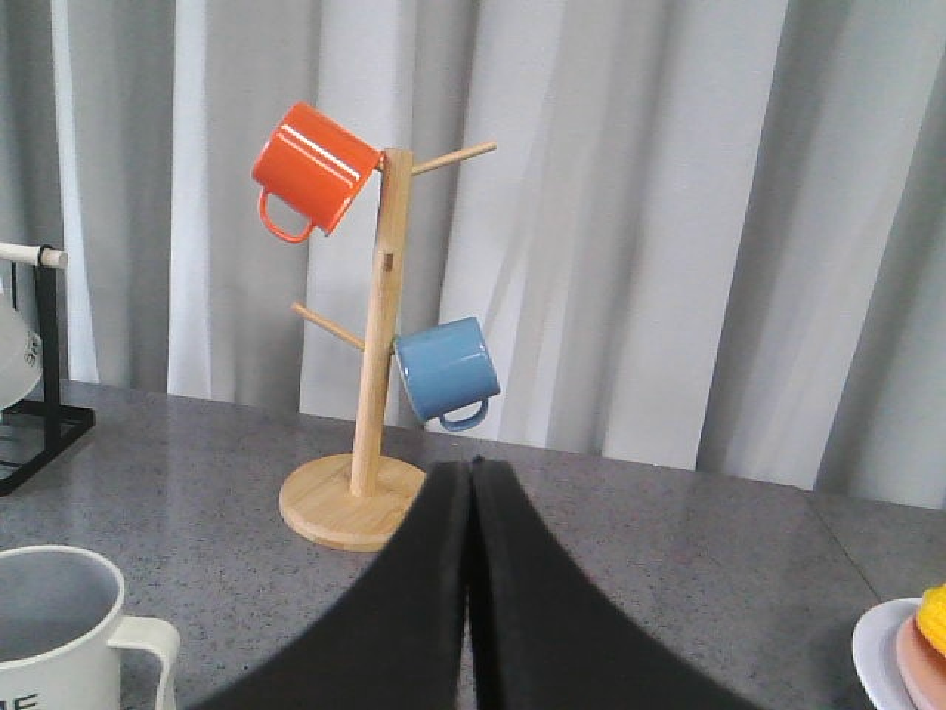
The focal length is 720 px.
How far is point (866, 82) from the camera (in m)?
0.603
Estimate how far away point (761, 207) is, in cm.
66.5
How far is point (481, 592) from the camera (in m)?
0.093
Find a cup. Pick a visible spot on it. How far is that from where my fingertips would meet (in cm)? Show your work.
Where the fingertips would meet: pixel (482, 536), depth ~ 11.7 cm
Cup: pixel (314, 163), depth ~ 50.1 cm
Ahead = object depth - fingertip depth = 50.1 - 11.7 = 38.4 cm
Right of the fingertips ~ -11.4 cm
Down from the fingertips ~ -15.4 cm
Distance = sqrt(ahead**2 + right**2 + down**2) = sqrt(38.4**2 + (-11.4)**2 + (-15.4)**2) = 42.9 cm
